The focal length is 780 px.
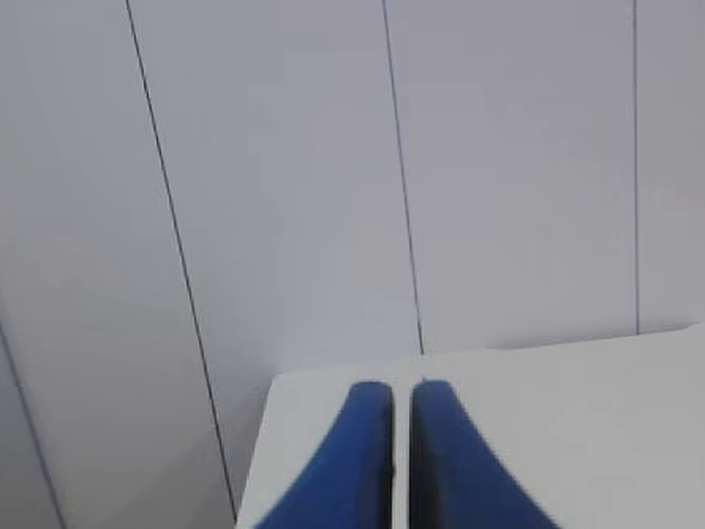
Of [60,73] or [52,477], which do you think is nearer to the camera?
[60,73]

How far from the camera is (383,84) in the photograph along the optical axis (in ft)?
4.179

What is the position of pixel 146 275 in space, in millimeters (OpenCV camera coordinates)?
(-368, 19, 1411)

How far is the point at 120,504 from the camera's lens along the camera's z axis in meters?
1.578

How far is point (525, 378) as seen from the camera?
4.356ft

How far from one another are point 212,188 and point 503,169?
0.502m

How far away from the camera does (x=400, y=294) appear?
1.410m

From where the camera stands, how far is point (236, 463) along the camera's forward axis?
5.067ft

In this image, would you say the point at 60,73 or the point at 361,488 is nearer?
the point at 361,488

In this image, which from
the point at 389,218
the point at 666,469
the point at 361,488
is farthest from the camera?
the point at 389,218

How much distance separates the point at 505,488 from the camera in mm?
88

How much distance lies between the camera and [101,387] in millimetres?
1491

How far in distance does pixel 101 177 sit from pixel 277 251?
0.322m

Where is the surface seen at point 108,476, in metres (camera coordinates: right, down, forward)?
(-0.472, 0.409, 1.556)

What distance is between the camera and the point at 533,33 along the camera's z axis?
4.046 feet

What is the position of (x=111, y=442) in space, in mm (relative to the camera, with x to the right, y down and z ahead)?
(-460, 340, 1531)

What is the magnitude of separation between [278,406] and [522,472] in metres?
0.459

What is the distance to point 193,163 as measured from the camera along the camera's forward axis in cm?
133.4

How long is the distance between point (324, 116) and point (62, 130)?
438 mm

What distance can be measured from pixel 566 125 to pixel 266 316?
2.067 feet

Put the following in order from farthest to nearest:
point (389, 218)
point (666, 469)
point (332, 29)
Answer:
point (389, 218), point (332, 29), point (666, 469)

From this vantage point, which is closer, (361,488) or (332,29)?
(361,488)

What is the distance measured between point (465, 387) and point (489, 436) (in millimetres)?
156
